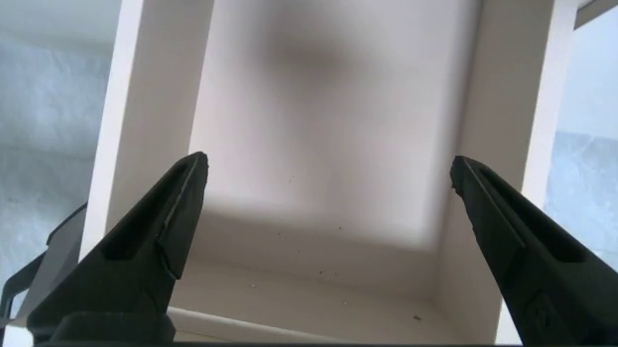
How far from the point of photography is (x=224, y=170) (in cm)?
38.1

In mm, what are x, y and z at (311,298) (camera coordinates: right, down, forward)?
(3, 128, 331)

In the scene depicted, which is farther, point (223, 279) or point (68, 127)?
point (68, 127)

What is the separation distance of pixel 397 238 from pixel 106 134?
0.30 meters

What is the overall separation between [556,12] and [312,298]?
316mm

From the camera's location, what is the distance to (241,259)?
1.279 ft

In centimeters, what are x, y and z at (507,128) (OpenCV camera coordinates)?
(16.5, -3.8, 26.7)

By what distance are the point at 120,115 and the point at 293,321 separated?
0.21 m

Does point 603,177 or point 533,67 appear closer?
point 533,67

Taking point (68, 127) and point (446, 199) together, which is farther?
point (68, 127)

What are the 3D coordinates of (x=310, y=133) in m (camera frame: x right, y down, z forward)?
(0.002, -0.046, 0.370)

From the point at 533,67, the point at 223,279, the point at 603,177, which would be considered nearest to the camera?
the point at 533,67

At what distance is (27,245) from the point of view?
0.79m

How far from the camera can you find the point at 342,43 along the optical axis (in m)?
0.36

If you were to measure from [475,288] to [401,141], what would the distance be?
0.17 meters

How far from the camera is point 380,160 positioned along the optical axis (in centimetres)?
36.6

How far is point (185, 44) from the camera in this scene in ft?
1.03

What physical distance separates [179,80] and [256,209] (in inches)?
6.44

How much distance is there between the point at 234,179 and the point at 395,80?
8.50 inches

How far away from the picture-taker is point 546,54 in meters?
0.24

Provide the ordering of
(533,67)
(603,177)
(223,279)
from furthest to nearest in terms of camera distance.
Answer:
(603,177) > (223,279) > (533,67)

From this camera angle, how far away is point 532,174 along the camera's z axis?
0.760 ft

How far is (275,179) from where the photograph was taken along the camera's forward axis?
1.240ft
